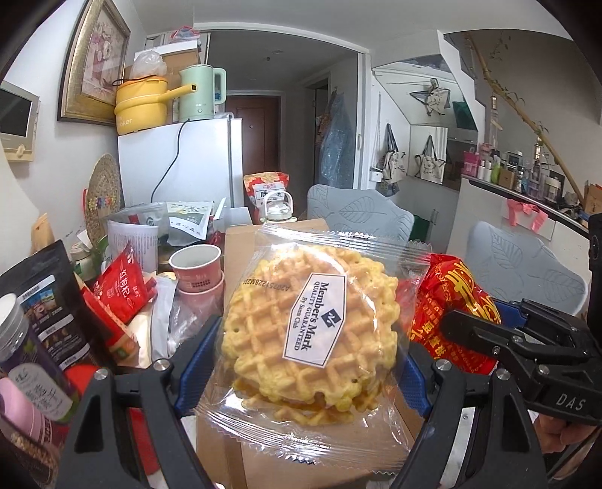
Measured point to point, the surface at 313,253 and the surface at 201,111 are 0.88 meters apart.
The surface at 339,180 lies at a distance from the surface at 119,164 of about 1.78 meters.
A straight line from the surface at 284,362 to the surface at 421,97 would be 2.58 meters long.
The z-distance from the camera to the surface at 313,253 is 0.11 meters.
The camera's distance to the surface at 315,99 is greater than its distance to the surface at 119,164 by 1.93 meters.
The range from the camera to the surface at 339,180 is 2.03 meters.
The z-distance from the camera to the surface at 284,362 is 0.08 meters.
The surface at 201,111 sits 0.69 meters from the camera.
